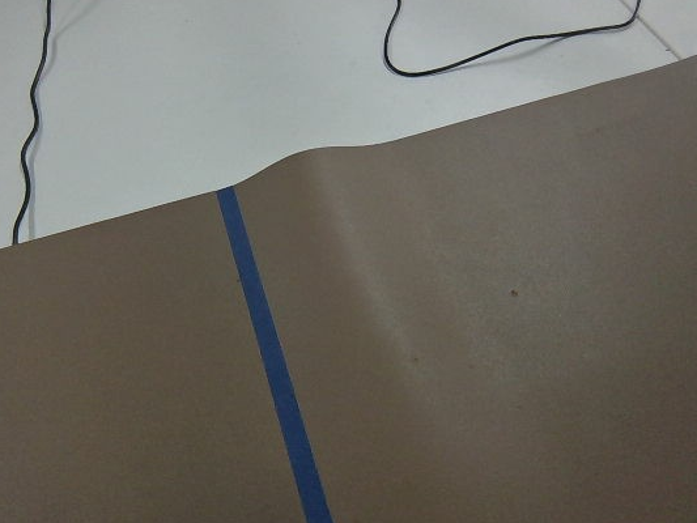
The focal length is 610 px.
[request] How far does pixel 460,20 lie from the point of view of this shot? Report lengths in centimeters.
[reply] 60 cm
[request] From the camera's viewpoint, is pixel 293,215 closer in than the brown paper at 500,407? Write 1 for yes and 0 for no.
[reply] 0
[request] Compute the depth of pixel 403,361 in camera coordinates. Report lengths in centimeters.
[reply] 28 cm
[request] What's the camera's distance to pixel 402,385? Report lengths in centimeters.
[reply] 28 cm
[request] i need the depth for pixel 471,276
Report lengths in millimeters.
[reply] 308 mm
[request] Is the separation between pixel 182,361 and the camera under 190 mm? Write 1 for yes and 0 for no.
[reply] 0
